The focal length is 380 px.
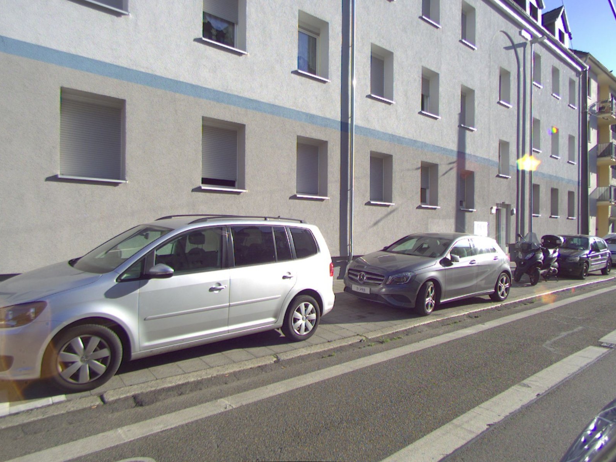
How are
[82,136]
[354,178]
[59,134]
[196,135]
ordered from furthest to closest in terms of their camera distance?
[354,178] > [196,135] > [82,136] > [59,134]

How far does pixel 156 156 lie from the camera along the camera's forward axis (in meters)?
7.40

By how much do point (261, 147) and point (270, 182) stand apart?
0.82 metres

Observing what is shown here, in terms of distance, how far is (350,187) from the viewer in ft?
35.1

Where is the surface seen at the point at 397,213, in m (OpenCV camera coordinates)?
(2.79, -0.52, 12.02)

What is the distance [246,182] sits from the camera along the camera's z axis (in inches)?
340

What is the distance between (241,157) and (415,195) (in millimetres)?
6398

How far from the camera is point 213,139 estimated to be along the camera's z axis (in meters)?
8.52

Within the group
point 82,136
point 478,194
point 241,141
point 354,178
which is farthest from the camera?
point 478,194

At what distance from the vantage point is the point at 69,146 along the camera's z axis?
6.77 m

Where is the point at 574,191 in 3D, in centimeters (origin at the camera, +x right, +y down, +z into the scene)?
(1538, -217, 2237)

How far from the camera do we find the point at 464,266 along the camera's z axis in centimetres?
753

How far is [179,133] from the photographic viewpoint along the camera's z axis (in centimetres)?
768

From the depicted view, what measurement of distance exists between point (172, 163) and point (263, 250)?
11.2 feet

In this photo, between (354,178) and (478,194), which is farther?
(478,194)

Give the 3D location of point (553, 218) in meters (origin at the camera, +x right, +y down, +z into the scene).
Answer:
(12.65, -0.61, 19.99)

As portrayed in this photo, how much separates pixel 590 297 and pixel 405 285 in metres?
5.54

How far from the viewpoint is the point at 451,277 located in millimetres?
7267

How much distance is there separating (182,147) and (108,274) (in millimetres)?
4503

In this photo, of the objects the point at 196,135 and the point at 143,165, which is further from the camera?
the point at 196,135

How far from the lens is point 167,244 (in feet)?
13.7

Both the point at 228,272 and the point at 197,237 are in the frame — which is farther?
the point at 197,237

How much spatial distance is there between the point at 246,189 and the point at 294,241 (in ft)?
12.1
